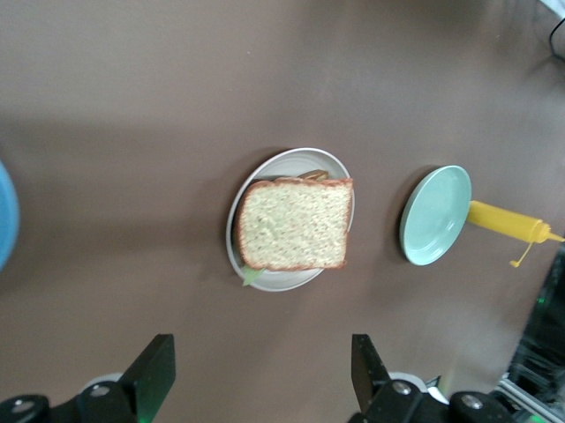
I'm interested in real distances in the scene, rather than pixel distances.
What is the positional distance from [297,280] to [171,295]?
6.87 inches

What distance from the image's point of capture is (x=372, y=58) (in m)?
0.461

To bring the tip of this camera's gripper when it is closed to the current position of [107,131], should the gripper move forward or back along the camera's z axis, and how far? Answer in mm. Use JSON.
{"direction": "forward", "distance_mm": 151}

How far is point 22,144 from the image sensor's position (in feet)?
0.930

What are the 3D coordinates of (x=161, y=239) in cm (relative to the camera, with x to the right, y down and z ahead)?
(-13.9, 2.7, 38.0)

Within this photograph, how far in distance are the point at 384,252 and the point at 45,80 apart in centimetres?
54.3

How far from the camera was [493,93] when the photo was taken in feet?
2.149

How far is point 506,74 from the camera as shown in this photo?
65.9 cm

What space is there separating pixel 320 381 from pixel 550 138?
32.80 inches

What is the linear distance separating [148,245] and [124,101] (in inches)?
5.94

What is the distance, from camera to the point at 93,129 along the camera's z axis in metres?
0.309

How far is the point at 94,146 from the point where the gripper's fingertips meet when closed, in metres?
0.257

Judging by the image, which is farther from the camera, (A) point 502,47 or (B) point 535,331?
(B) point 535,331

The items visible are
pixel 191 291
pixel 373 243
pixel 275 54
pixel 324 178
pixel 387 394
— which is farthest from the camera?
pixel 373 243

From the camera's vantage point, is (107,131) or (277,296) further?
(277,296)

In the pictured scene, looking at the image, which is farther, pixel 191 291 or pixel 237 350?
pixel 237 350

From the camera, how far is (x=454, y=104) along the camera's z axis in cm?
59.5

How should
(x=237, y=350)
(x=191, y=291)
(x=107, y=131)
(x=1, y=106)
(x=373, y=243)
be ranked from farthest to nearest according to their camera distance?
(x=373, y=243)
(x=237, y=350)
(x=191, y=291)
(x=107, y=131)
(x=1, y=106)

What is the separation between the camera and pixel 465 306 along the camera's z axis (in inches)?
36.23

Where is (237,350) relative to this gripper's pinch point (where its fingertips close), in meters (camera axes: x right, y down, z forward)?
(-0.060, 0.137, 0.337)

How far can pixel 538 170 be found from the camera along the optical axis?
896 mm

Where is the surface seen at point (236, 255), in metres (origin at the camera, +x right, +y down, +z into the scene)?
(-0.060, 0.048, 0.417)

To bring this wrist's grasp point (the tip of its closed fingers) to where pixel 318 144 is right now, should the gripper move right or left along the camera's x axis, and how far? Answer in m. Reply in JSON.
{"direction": "right", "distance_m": 0.054}

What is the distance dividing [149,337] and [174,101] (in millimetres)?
276

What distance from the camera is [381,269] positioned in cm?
63.7

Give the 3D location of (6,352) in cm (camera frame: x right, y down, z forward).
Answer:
(-27.1, 13.3, 33.0)

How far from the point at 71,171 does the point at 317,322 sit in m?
0.433
